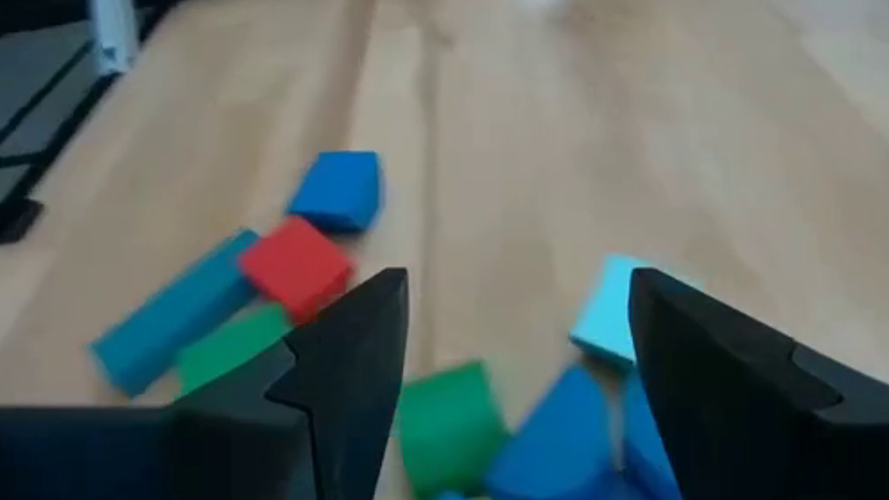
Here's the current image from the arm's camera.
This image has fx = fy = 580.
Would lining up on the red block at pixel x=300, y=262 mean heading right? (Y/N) N
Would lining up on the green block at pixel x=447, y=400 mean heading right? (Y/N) N
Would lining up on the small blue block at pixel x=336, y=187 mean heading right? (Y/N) N
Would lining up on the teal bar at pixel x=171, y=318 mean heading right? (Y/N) N
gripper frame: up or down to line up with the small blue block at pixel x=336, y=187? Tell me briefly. It's down in the gripper's frame.
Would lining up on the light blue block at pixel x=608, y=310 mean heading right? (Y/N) Y
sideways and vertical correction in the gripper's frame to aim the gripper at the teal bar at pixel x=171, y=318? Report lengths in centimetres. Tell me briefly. Shift 12.1 centimeters left and 6.6 centimeters down.
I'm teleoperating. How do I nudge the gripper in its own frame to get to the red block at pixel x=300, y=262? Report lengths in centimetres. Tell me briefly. Shift 7.2 centimeters left, 4.7 centimeters down and 9.9 centimeters forward.
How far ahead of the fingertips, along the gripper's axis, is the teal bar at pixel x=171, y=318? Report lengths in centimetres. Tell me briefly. Still 9.0 centimeters.
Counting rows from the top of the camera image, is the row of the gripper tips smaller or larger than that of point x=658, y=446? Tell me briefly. The row number is smaller for the gripper tips.
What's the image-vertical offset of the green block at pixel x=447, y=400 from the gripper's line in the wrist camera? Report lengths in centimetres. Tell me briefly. Looks like 6.4 centimeters down.
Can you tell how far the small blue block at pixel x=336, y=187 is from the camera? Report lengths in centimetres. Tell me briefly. Roughly 24.4 centimeters from the viewpoint.
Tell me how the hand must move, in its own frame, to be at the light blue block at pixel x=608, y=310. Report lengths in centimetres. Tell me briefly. Go 3.5 centimeters right, 4.5 centimeters down and 6.3 centimeters forward.
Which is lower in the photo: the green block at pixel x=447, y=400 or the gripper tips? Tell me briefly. In the photo, the green block at pixel x=447, y=400 appears lower than the gripper tips.
